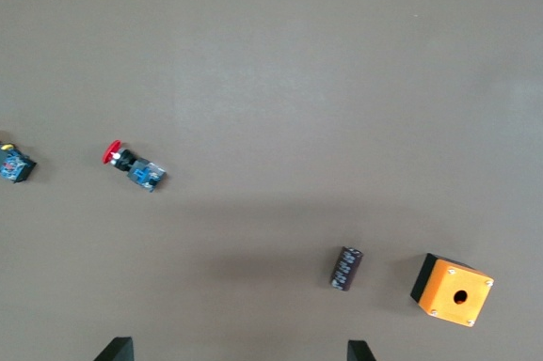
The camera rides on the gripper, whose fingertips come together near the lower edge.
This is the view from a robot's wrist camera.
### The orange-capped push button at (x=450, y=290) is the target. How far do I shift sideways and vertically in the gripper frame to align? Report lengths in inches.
10.6 in to the right, 3.3 in down.

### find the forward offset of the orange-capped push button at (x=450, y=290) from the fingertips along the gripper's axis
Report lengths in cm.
33.5 cm.

